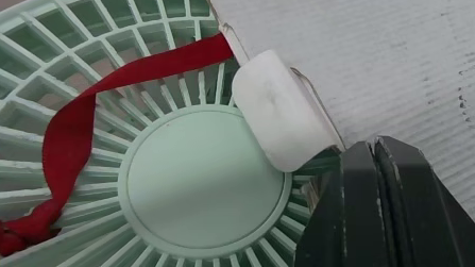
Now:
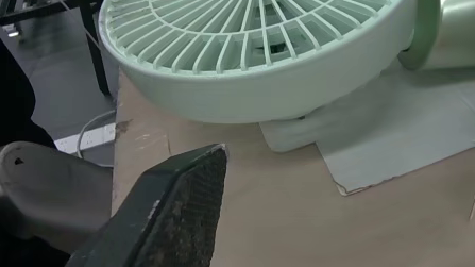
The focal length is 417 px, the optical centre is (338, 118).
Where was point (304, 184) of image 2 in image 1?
out of view
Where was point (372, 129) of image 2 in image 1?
out of view
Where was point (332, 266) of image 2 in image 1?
out of view
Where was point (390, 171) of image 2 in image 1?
out of view
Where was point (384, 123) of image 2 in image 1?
out of view
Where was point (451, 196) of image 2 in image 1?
out of view
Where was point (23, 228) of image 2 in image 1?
out of view
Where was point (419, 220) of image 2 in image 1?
out of view
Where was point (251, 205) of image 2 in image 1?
out of view
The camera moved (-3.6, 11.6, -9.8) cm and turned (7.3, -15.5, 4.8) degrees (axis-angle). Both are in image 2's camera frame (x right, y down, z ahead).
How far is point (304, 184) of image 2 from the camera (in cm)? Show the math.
In image 1: out of view, so can't triangulate
Depth ≈ 19.4 cm
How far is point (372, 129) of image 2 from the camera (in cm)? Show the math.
In image 1: out of view, so can't triangulate
Depth ≈ 21.5 cm
